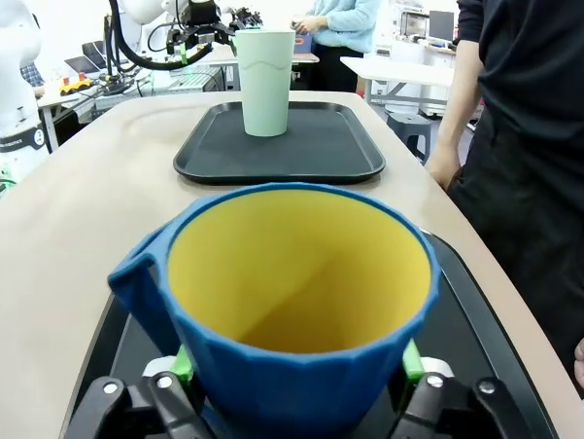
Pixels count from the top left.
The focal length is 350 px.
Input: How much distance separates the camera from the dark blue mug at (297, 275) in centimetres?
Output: Maybe 13.8 cm.
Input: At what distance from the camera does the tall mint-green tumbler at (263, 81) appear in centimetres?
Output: Depth: 47.6 cm.
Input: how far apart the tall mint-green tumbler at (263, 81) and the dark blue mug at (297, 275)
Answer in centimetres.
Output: Straight line: 40.6 cm.
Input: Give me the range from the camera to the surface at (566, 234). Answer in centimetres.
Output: It's roughly 28.3 cm from the lens.
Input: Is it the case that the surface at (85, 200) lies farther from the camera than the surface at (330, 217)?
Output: yes
